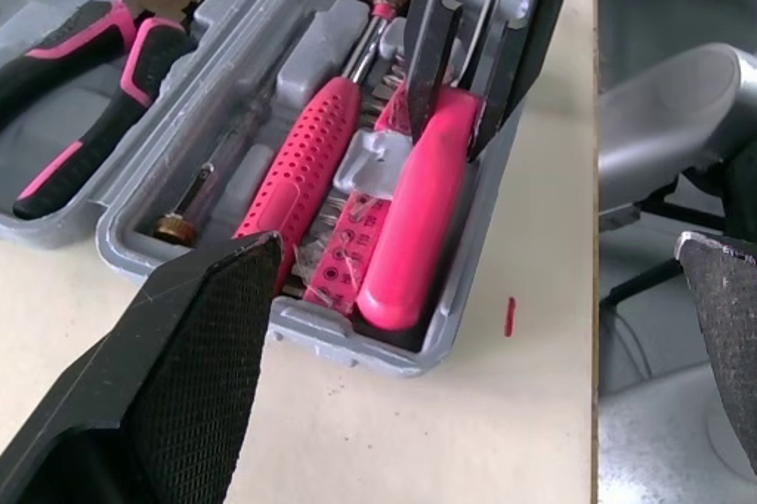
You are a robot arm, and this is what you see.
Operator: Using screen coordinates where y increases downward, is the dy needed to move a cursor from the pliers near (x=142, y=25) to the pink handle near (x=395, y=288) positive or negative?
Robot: Positive
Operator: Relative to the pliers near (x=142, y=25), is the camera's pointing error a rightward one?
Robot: Yes
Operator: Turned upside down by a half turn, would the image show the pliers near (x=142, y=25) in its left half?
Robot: No
